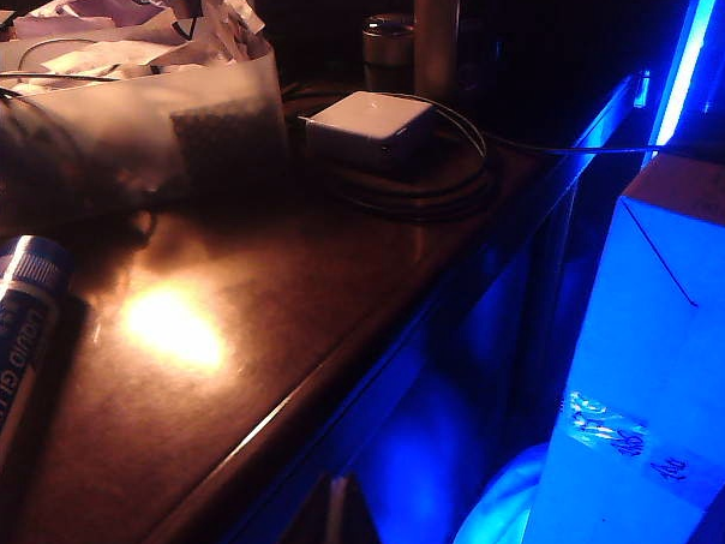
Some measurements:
Laterally, the box at pixel (142, 124) lies away from the gripper tips by 6 inches left.
In this image, the depth of the box at pixel (142, 124) is roughly 14 inches.
